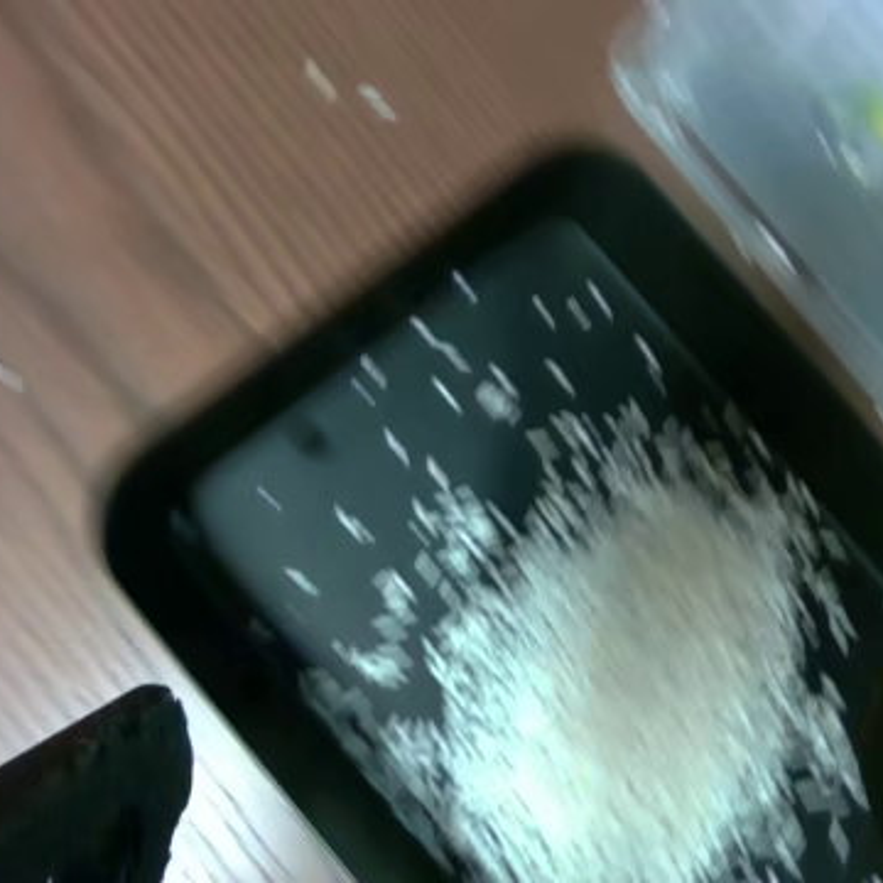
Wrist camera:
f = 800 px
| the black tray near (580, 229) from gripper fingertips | 21.3 cm |
